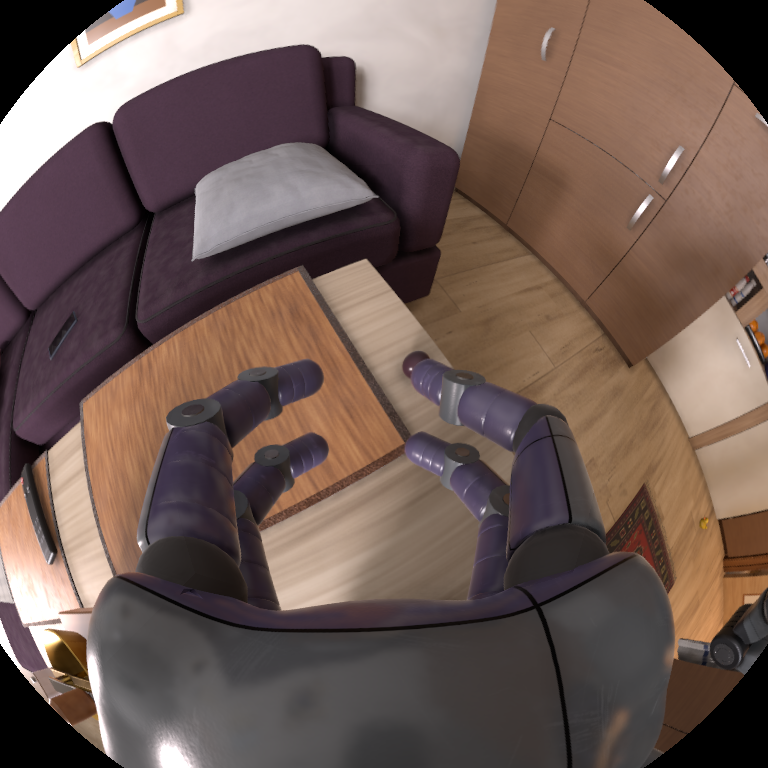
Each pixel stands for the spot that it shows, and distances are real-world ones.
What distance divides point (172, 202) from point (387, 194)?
2.379 feet

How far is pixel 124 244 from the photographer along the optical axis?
1.823 feet

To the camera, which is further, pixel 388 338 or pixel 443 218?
pixel 443 218

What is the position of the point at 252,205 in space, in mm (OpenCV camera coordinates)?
(-264, -358, 438)

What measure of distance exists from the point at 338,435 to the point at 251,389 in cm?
17.2

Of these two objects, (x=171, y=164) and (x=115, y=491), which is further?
(x=171, y=164)

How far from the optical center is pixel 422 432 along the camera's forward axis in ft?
0.527

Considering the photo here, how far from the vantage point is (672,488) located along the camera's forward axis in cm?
77.8

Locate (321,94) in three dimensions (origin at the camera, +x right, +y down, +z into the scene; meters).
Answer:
(-0.204, -0.944, 0.542)

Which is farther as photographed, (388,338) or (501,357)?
(501,357)

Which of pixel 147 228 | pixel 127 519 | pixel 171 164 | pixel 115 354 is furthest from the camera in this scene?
pixel 147 228

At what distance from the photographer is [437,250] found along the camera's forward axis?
2.603 feet

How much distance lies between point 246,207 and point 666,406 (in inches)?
76.05

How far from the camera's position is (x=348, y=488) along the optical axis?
25.1 centimetres

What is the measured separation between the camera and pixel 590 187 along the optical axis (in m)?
0.737

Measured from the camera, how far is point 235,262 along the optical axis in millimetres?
507

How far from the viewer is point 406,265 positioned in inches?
30.69

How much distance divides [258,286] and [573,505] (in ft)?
1.287

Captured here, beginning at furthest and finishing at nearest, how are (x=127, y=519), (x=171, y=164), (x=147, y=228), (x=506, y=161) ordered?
(x=506, y=161)
(x=147, y=228)
(x=171, y=164)
(x=127, y=519)

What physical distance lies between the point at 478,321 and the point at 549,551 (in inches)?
42.95

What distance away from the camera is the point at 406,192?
0.564m

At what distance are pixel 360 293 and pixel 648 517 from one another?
1.431 meters

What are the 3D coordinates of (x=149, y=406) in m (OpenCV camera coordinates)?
(-0.292, 0.028, 0.262)
